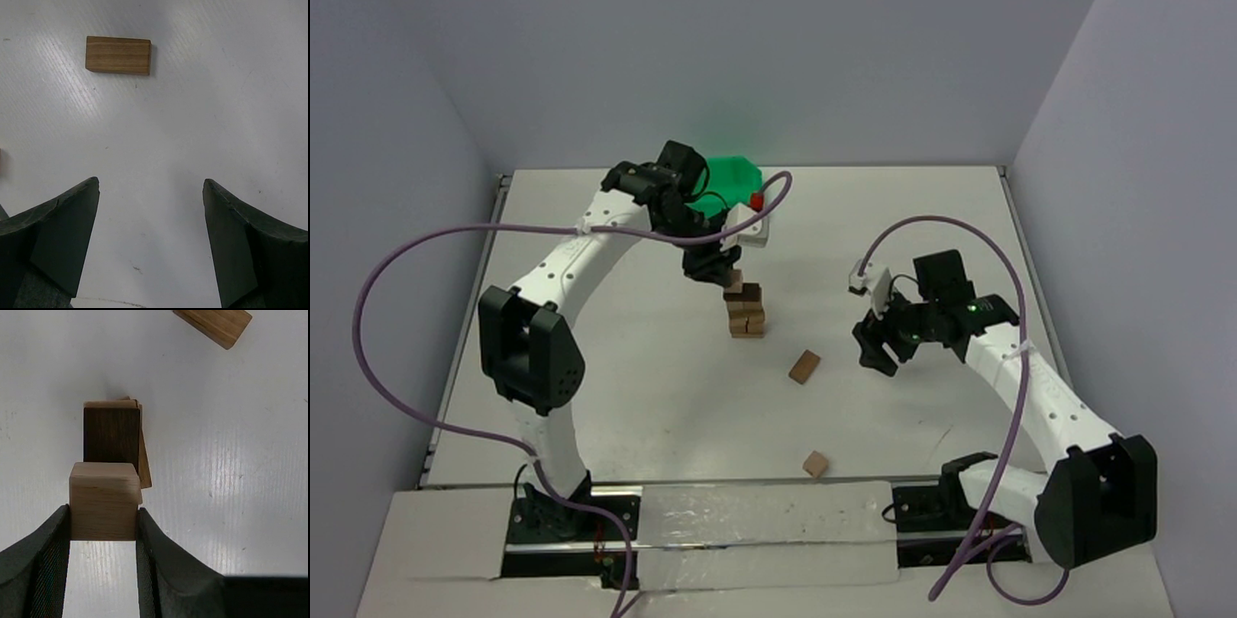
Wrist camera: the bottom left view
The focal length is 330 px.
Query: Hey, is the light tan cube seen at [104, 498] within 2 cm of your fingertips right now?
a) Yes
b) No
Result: a
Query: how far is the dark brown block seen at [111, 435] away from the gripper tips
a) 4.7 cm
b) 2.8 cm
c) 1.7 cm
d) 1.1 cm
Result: a
